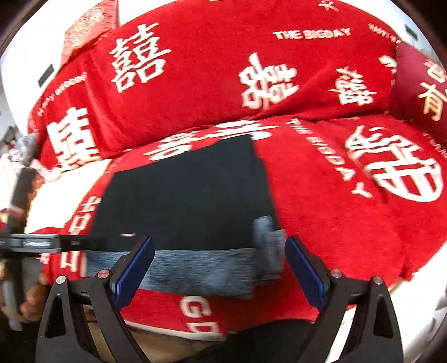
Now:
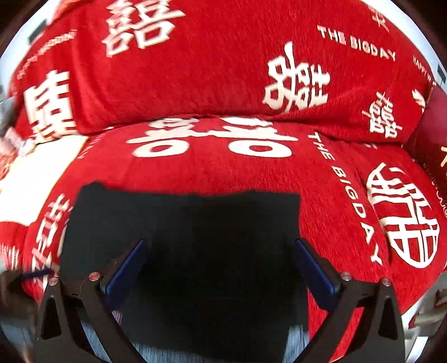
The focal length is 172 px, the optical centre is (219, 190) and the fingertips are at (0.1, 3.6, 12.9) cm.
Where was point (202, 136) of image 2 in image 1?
[202, 139]
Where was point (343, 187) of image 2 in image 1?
[318, 149]
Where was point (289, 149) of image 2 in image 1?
[268, 134]
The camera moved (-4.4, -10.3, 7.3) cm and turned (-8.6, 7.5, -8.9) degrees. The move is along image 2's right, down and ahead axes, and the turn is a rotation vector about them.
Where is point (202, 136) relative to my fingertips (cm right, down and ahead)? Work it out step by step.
Same point in image 1: (202, 139)
Lens distortion: small
Without the rotation = (202, 139) rotated by (8.6, -7.5, 8.9) degrees = (188, 104)
Parallax in y = 104 - 136 = -32 px
Pixels from centre = 104 - 190 = -86 px
Depth = (focal length * move down - pixels from centre * move ahead) / parallax = (172 * (-10.3) - (-86) * 7.3) / (-32) = (-1771.6 - (-627.8)) / (-32) = -1143.8 / (-32) = 35.7 cm
Right of the camera ≈ -3.5 cm
Down from the camera ≈ -11.7 cm
Offset = (right, down, depth) - fingertips = (-3.5, -11.7, 35.7) - (0.1, 3.6, 12.9) = (-3.6, -15.3, 22.8) cm
Is that point where the fingertips would close? no
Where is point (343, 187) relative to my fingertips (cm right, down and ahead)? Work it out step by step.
Same point in image 1: (318, 149)
Lens distortion: too large to triangulate
Estimated depth ≈ 25.5 cm
Right of the camera ≈ 22.7 cm
Down from the camera ≈ -0.6 cm
Offset = (right, down, depth) - fingertips = (22.7, -0.6, 25.5) - (0.1, 3.6, 12.9) = (22.6, -4.2, 12.6) cm
Is that point where the fingertips would close? no
